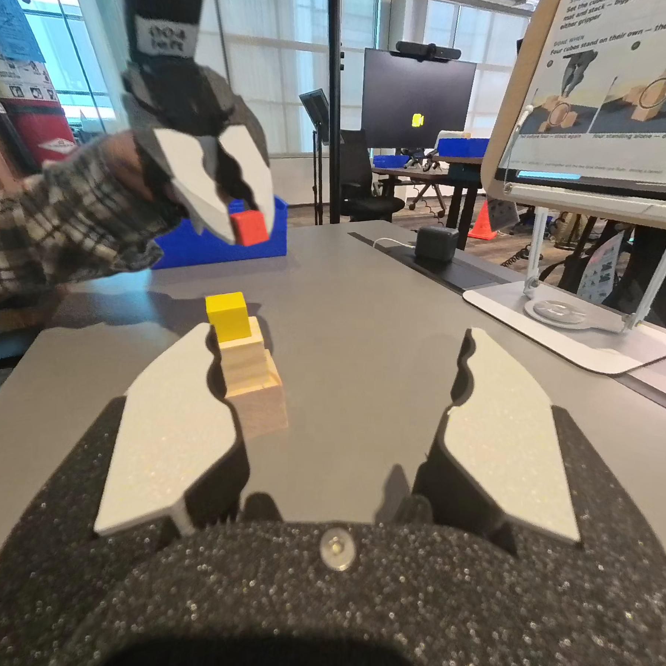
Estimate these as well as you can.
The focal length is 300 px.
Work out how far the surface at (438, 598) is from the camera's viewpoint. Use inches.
1.7 in or so.
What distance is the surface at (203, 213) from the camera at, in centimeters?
About 21.9 cm.
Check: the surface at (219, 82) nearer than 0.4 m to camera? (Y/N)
Y
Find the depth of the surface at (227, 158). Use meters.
Depth: 0.241 m.
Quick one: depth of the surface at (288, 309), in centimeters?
Roughly 44.4 cm from the viewpoint.
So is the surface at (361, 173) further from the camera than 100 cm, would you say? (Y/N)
Y
